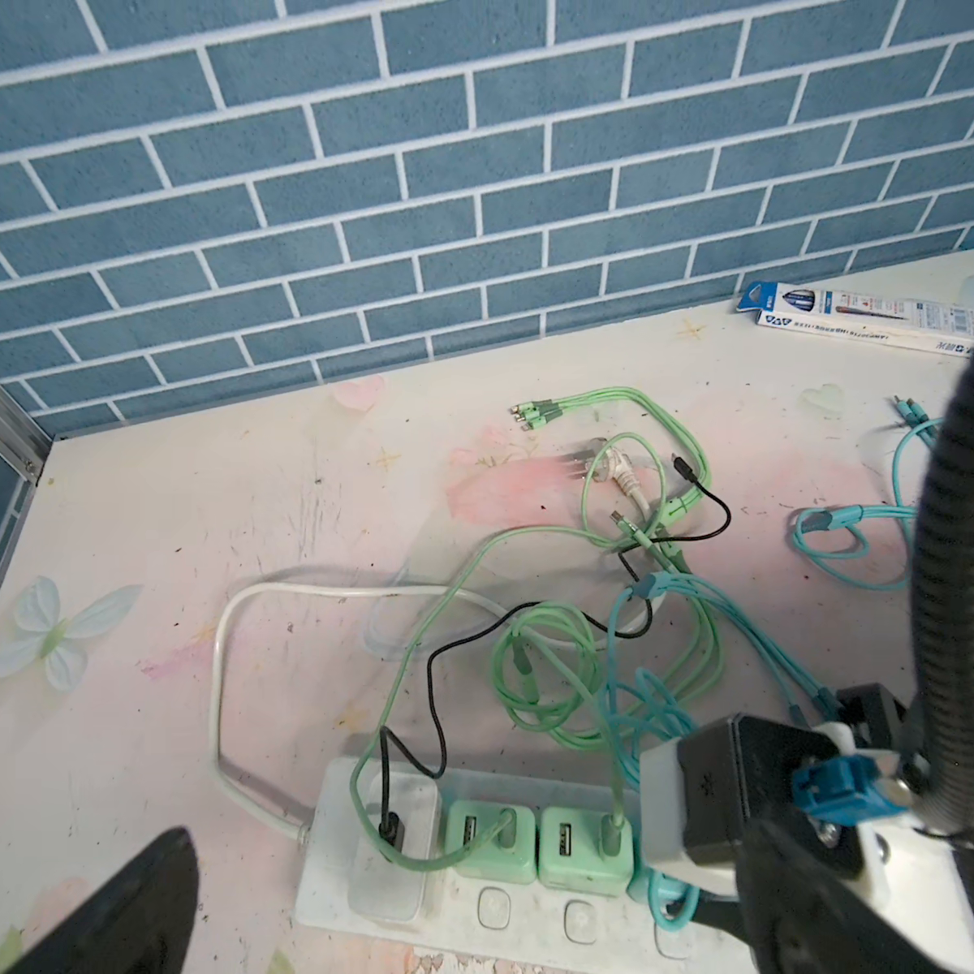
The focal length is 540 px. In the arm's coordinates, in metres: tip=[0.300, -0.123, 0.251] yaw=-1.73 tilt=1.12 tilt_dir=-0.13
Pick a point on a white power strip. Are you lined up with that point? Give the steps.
White power strip: at (528, 924)
Spot straight below the gripper: (487, 935)
Offset right in the image ≈ 0.021 m
Offset up in the image ≈ 0.004 m
Image right, in the arm's axes = (cos(yaw), sin(yaw)) = (cos(-1.73), sin(-1.73)) = (-0.159, -0.987)
Image up, in the arm's axes = (-sin(yaw), cos(yaw)) = (0.987, -0.159)
Move = offset right × image right + offset up × image up = 0.021 × (-0.159, -0.987) + 0.004 × (0.987, -0.159) = (0.001, -0.021) m
Target = tip + move = (0.300, -0.123) + (0.001, -0.021) = (0.301, -0.144) m
Distance to move = √(0.001² + (-0.021)²) = 0.021 m
Lined up (within 0.02 m)? 0.021 ≥ 0.02, so no
